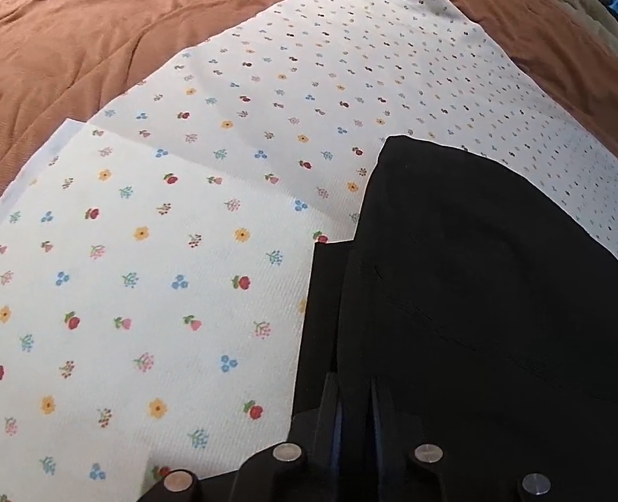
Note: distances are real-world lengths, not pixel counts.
pixel (258, 0) ↔ pixel (479, 279) distance: 0.358 m
depth at pixel (427, 208): 0.186 m
straight-line distance pixel (166, 187) to pixel (323, 462): 0.141 m
pixel (479, 279) depth value: 0.172 m
pixel (427, 208) ↔ pixel (608, 437) distance: 0.185 m
pixel (157, 104) distance to camera: 0.192 m
